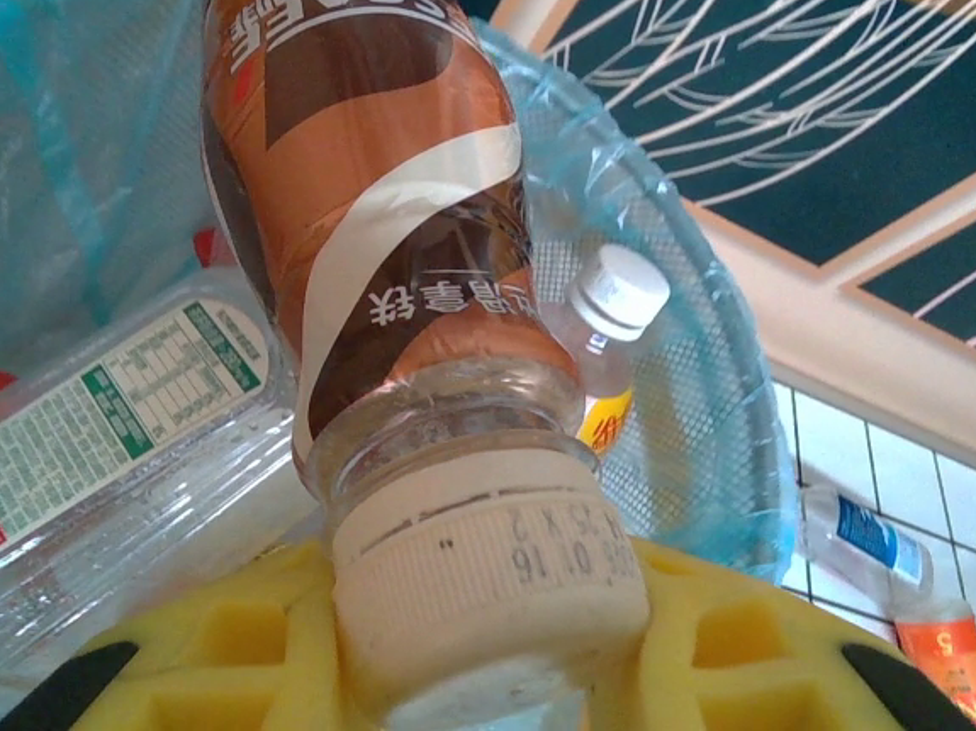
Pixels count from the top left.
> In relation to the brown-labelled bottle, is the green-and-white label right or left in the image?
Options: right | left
left
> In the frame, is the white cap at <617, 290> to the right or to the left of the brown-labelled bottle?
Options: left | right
right
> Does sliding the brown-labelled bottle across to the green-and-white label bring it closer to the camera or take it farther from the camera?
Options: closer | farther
farther
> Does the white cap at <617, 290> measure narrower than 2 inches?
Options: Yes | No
Yes
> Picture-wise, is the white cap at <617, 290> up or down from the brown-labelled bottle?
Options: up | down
down
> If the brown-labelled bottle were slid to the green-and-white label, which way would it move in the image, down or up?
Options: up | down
down
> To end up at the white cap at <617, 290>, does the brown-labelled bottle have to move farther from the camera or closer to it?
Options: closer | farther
farther
